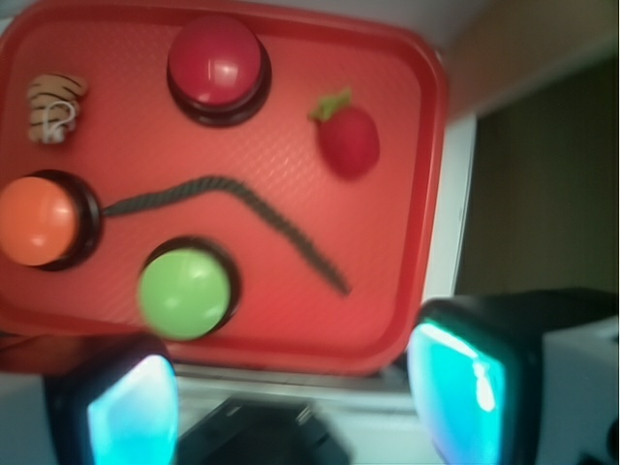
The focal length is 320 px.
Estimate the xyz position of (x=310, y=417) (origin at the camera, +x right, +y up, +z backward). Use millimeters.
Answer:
(13, -152, -264)

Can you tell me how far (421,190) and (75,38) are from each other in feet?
1.118

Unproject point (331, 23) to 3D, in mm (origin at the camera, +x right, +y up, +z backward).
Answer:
(32, 182, -264)

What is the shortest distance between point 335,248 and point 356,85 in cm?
14.7

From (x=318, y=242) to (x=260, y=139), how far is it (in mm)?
103

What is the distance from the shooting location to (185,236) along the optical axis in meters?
0.274

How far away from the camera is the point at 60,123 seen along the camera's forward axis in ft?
0.807

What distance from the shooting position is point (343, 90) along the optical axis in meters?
0.281

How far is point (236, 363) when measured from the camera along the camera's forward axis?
0.275 metres

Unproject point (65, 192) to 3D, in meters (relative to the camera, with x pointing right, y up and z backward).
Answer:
(-0.184, 0.036, -0.246)

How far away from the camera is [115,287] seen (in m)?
0.274

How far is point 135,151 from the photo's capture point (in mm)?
271

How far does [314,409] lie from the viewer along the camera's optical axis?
268 mm

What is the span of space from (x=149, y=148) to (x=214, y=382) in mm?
209

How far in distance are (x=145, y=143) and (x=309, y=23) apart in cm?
17.4

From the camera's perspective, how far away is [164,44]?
0.885ft

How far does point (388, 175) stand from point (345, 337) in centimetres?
15.1

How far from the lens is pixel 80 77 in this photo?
0.862ft
